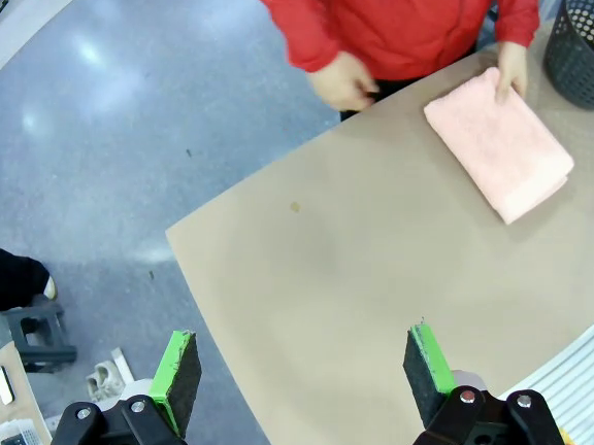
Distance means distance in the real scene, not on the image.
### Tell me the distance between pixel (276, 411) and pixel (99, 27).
272.7 cm.

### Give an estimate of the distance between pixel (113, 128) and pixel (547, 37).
206.9 cm.

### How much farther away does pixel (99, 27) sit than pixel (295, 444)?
156.9 cm.

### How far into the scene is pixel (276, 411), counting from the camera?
62.9 cm.

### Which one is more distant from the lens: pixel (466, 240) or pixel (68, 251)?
Pixel (68, 251).

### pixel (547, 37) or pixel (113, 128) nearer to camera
Pixel (547, 37).

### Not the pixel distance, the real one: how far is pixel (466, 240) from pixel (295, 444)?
49.1 cm.

